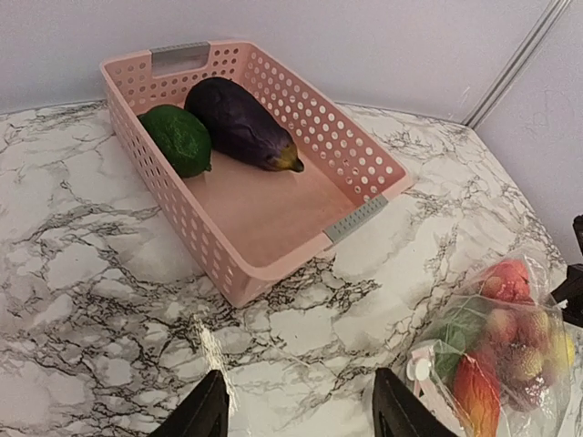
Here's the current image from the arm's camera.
Looking across the image horizontally, which side of the purple eggplant are the gripper fingers on? Answer: right
is the pink basket at pixel column 250, row 223 on the right of the claw? Answer: No.
Quick one: down or up in the image to get the gripper lined up with the purple eggplant? Answer: up
On screen, must the pink basket at pixel column 250, row 223 move down or up to reach the purple eggplant? Answer: up
